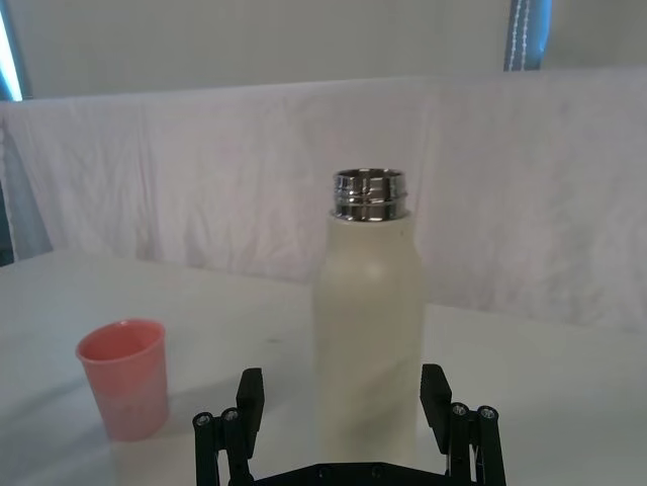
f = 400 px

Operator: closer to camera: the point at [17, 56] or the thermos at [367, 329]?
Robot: the thermos at [367, 329]
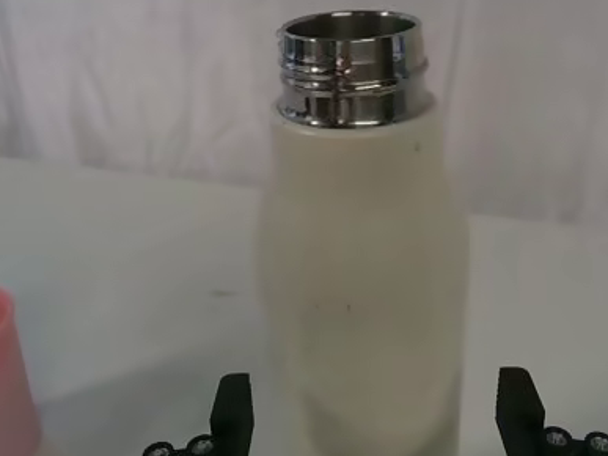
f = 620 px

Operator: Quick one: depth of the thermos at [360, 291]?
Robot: ~16.4 centimeters
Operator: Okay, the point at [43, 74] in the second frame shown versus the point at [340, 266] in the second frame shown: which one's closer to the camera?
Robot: the point at [340, 266] in the second frame shown
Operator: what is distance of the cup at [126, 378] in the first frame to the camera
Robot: ~30.8 centimeters
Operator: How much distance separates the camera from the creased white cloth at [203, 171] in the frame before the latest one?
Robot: ~72.4 centimeters
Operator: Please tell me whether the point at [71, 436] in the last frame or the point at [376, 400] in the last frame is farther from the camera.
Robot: the point at [71, 436] in the last frame
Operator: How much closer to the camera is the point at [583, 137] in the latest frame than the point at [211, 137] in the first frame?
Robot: 18.5 centimeters
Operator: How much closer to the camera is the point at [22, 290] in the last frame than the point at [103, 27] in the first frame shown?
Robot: 52.5 centimeters
